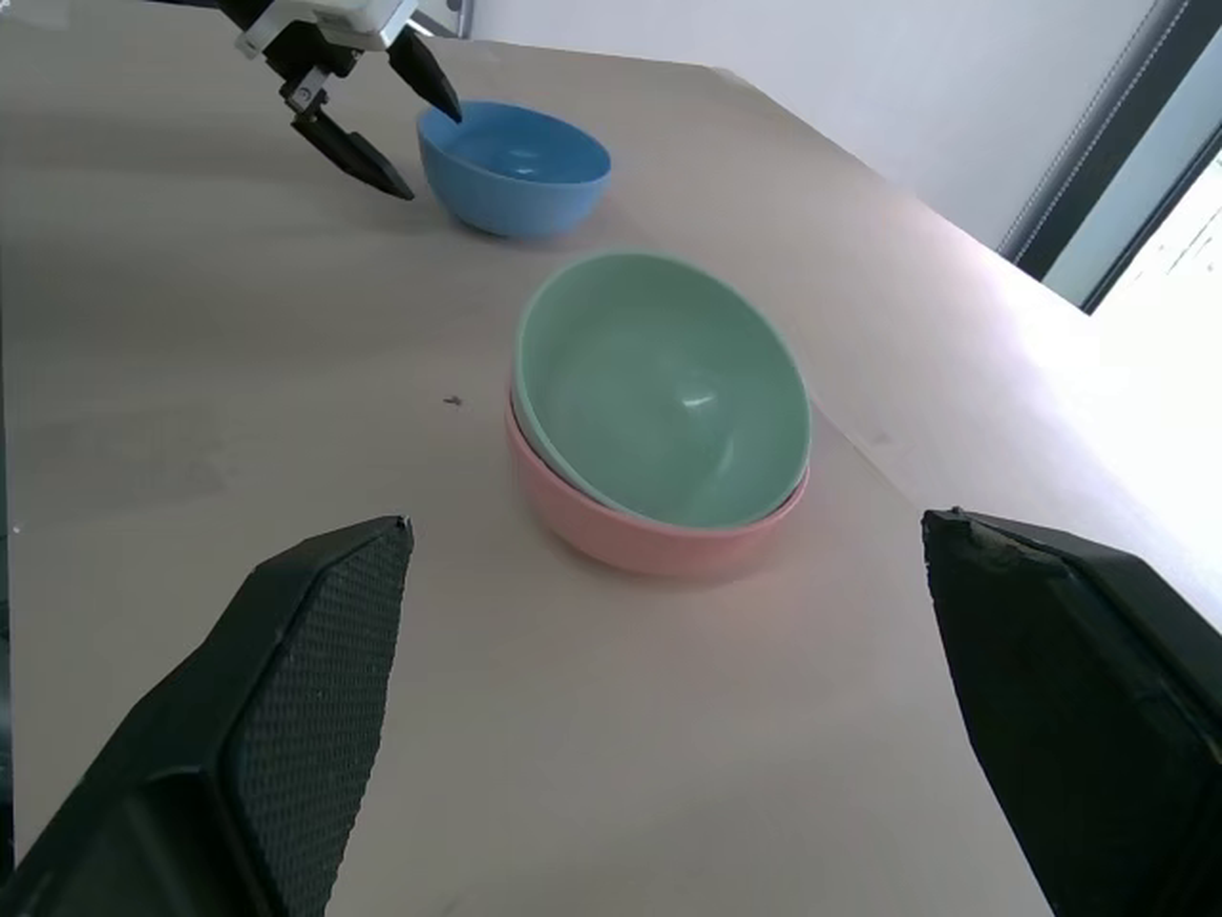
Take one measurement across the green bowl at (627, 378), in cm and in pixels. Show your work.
Real size: about 12.8 cm
Edge pixels: (518, 342), (810, 439)
Size in the image = sqrt((810 - 518)^2 + (439 - 342)^2) = 308 px
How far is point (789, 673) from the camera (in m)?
0.30
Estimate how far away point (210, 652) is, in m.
0.07
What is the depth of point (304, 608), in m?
0.07
